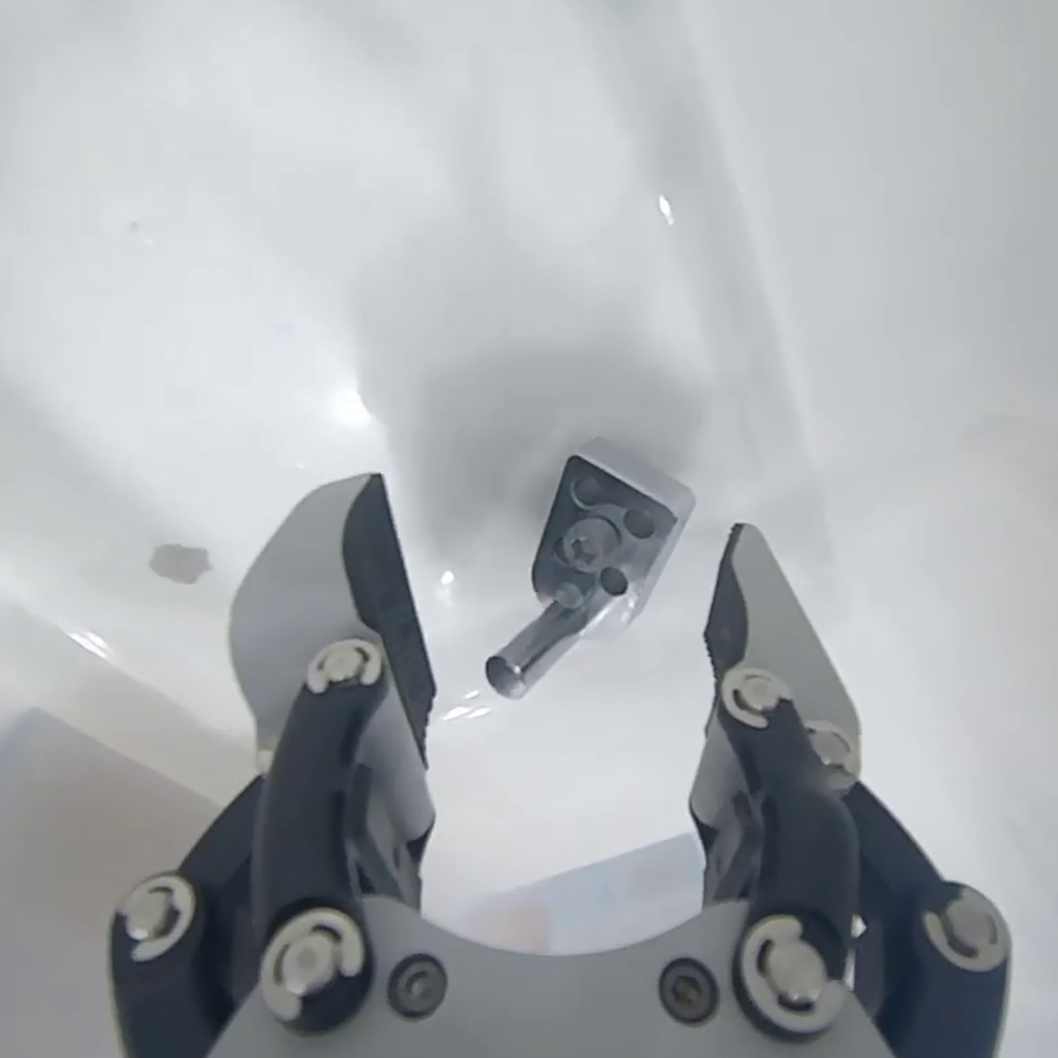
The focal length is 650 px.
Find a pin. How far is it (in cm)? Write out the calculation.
Location: (592, 570)
Edges: (534, 563), (640, 609)
Apparent size = √((640 − 534)² + (609 − 563)²) = 116 px
Physical size ≈ 2.2 cm
Distance = focal length × physical size ÷ apparent size = 650 × 2.2 ÷ 116 = 12.3 cm
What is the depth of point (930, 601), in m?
0.158
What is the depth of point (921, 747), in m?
0.197
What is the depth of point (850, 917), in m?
0.065
